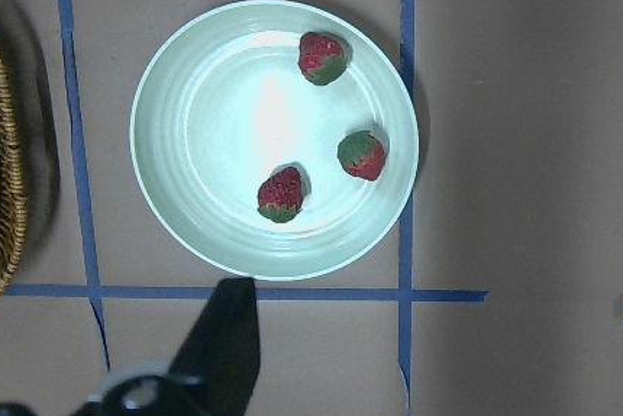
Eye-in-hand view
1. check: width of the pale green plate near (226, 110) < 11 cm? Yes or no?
No.
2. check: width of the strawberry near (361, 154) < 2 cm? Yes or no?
No.
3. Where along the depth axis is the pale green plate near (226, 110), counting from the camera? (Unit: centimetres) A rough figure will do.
Its depth is about 47 cm.
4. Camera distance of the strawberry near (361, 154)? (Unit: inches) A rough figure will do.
Approximately 18 in.
